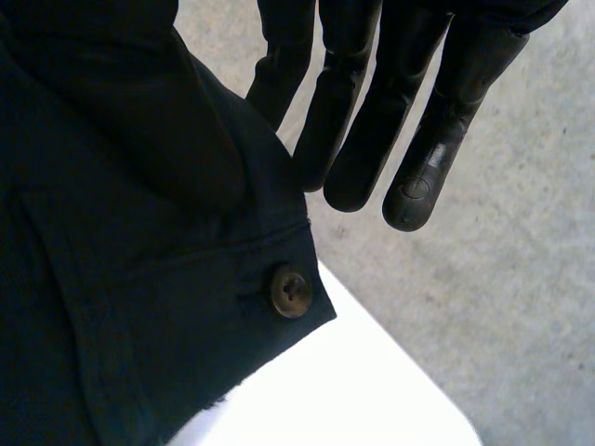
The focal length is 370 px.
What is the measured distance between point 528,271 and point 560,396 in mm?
219

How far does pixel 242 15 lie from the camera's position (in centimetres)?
72.3

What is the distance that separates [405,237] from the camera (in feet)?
2.19

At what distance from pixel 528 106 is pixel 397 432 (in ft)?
1.75

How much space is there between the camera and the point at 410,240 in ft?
2.19

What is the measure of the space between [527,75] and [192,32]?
0.64m

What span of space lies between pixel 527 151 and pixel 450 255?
20.8 cm

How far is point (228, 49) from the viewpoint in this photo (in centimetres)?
74.5

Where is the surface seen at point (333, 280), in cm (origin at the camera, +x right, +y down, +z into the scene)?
(7.6, 11.7, 71.1)

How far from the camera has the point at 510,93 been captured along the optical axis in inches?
22.71

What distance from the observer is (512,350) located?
2.060 feet

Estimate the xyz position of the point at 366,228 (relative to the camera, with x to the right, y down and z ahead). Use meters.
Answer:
(0.137, 0.015, 0.693)

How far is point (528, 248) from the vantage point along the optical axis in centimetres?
59.8

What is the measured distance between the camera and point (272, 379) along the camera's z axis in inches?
18.78

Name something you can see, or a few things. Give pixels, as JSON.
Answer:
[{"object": "button", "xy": [291, 291]}]
